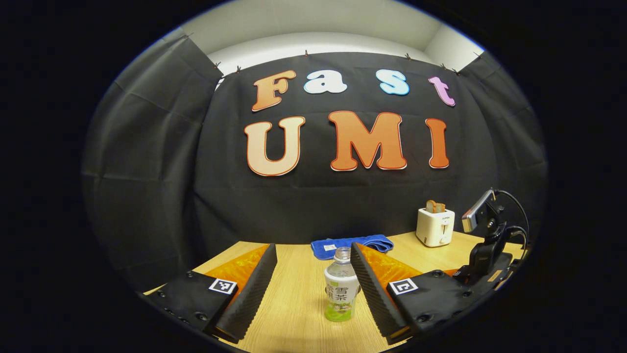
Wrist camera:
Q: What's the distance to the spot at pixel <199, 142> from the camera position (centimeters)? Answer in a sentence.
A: In this image, the depth of the spot at pixel <199, 142> is roughly 70.1 centimeters.
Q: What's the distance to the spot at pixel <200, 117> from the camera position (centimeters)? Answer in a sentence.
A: In this image, the depth of the spot at pixel <200, 117> is roughly 70.5 centimeters.
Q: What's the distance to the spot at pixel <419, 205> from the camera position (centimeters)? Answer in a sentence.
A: In this image, the depth of the spot at pixel <419, 205> is roughly 62.2 centimeters.
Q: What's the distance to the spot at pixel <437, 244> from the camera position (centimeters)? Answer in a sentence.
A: In this image, the depth of the spot at pixel <437, 244> is roughly 42.0 centimeters.
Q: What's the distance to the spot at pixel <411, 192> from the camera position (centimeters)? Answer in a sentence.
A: In this image, the depth of the spot at pixel <411, 192> is roughly 63.4 centimeters.
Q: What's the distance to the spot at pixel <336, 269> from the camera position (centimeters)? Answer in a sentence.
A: In this image, the depth of the spot at pixel <336, 269> is roughly 19.8 centimeters.
